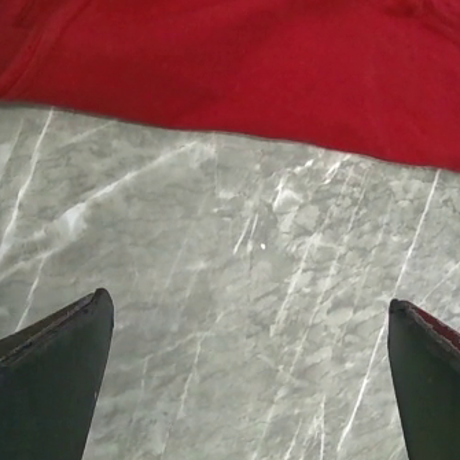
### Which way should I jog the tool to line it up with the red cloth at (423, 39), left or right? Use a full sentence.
The red cloth at (423, 39) is positioned to the gripper's right.

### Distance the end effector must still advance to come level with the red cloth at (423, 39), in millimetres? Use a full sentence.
Along the gripper's pointing direction, the red cloth at (423, 39) lies ahead of the fingertips by 307 mm.

